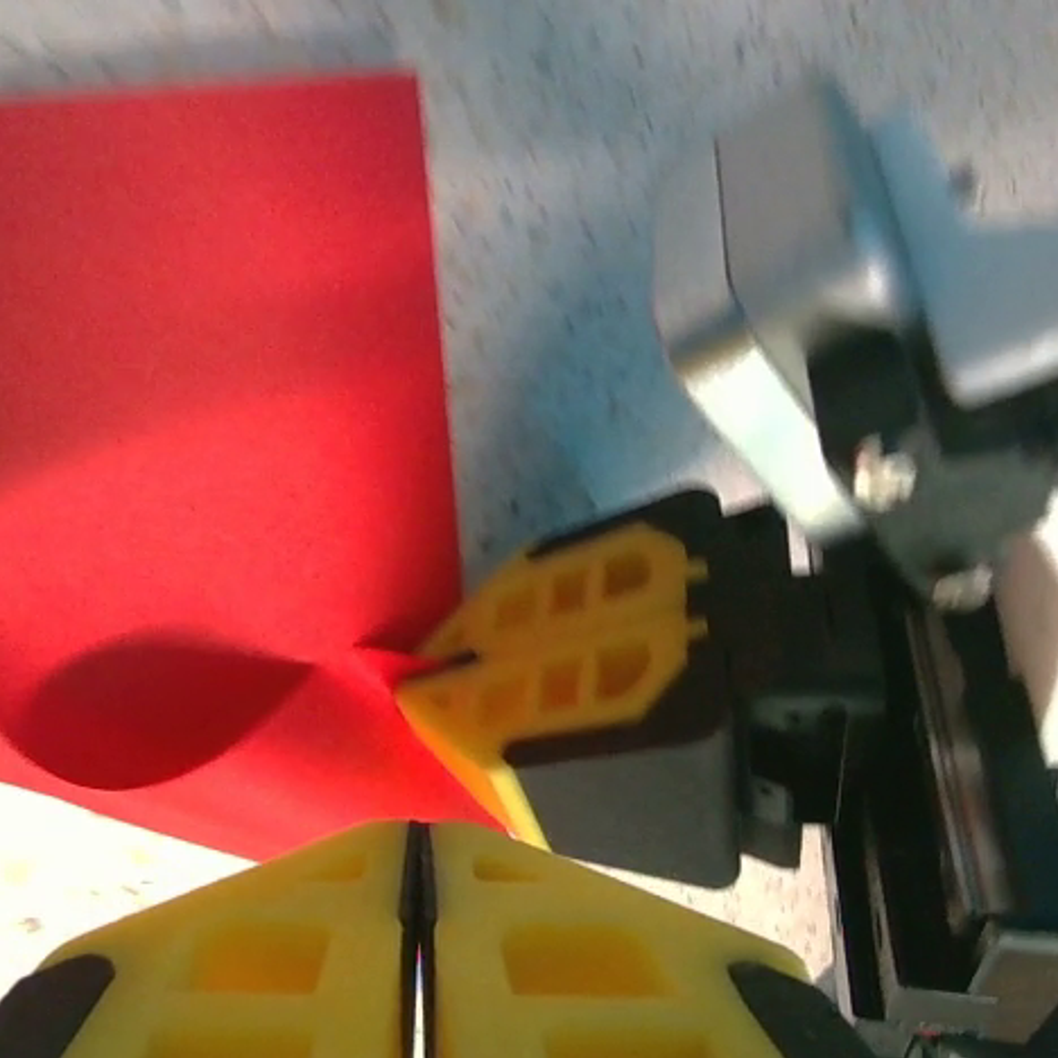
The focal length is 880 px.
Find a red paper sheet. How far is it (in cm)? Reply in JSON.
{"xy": [127, 326], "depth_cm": 13.4}
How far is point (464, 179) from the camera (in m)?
0.17
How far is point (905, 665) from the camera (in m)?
0.13
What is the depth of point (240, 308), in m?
0.14
